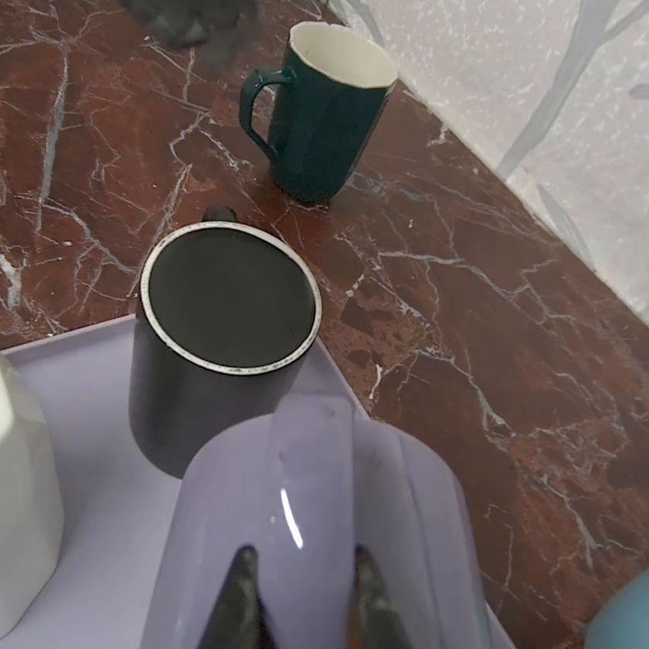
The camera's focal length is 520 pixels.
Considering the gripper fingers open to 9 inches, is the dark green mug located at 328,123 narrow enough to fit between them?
yes
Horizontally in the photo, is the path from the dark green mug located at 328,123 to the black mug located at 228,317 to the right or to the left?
left
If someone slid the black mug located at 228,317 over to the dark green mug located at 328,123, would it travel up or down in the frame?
up
